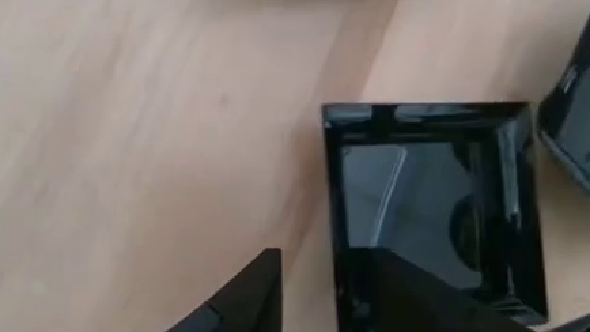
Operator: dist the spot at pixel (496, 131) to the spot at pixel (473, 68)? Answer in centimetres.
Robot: 2.8 centimetres.
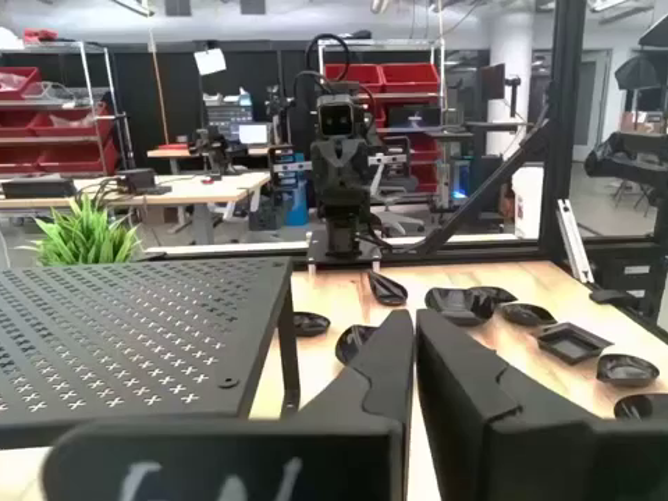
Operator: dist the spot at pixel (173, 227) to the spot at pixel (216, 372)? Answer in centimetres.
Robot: 362.1 centimetres.
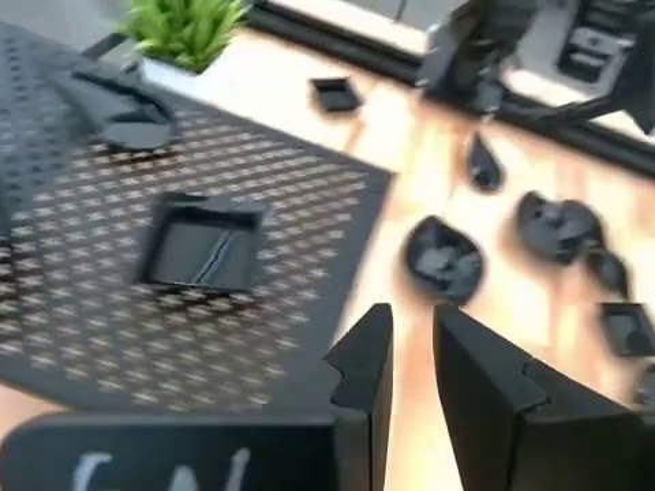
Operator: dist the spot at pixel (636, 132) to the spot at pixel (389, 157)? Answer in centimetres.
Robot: 44.4 centimetres.
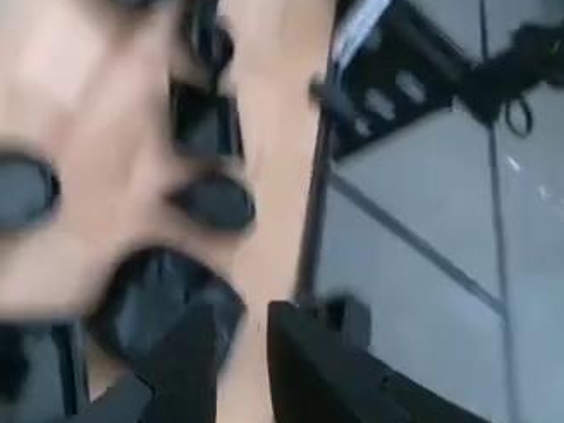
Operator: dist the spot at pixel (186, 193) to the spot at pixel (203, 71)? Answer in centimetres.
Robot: 11.7 centimetres.
